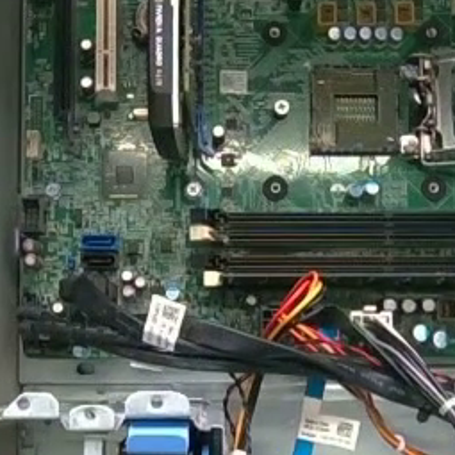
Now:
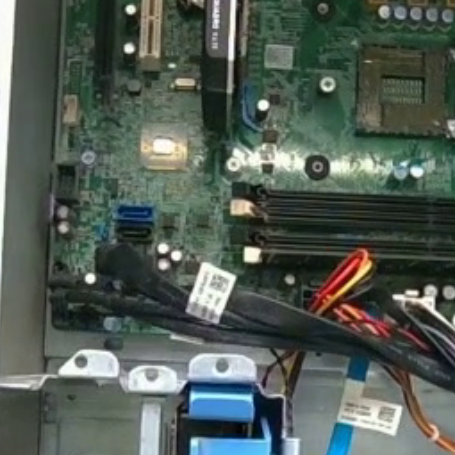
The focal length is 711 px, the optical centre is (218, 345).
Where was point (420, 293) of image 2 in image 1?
[378, 308]
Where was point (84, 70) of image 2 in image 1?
[45, 105]
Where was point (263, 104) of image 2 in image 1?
[218, 130]
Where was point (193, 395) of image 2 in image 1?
[131, 430]
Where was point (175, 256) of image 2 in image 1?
[139, 282]
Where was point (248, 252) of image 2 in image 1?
[208, 276]
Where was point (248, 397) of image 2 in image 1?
[183, 430]
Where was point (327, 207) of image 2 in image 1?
[286, 227]
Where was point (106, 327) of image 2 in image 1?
[75, 354]
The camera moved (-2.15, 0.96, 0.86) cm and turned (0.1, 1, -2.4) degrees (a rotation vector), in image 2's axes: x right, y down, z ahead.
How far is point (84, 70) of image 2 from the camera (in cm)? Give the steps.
Same point in image 1: (45, 105)
Lens distortion: small
Without the rotation = (45, 105) rotated by (-0.1, -1, 2.4) degrees = (42, 98)
Disparity in x = 42 − 84 = -42 px
Pixels from centre = 42 − 218 = -176 px
Depth = (focal length × move right − pixels from centre × move ahead) / disparity = (711 × (-2.15) − (-176) × 0.86) / (-42) = (-1528.65 − (-151.36)) / (-42) = -1377.29 / (-42) = 32.8 cm
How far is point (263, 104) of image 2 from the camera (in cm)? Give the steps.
Same point in image 1: (218, 130)
Lens distortion: small
Without the rotation = (218, 130) rotated by (-0.1, -1, 2.4) degrees = (215, 131)
Disparity in x = 215 − 263 = -48 px
Pixels from centre = 215 − 218 = -3 px
Depth = (focal length × move right − pixels from centre × move ahead) / disparity = (711 × (-2.15) − (-3) × 0.86) / (-48) = (-1528.65 − (-2.58)) / (-48) = -1526.07 / (-48) = 31.8 cm
